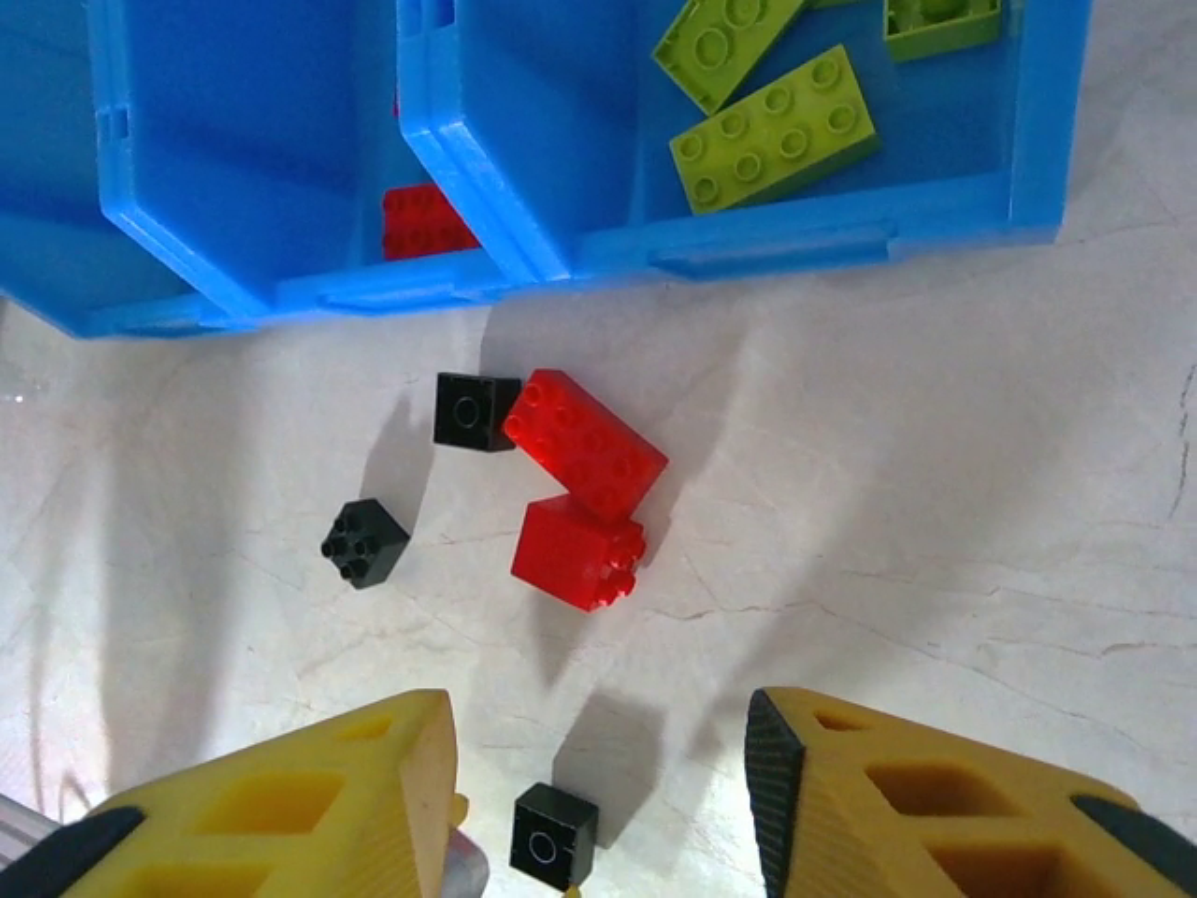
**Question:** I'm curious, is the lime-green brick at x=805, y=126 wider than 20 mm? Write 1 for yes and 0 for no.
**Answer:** 1

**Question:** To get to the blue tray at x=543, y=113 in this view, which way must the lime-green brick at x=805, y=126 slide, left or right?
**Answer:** left

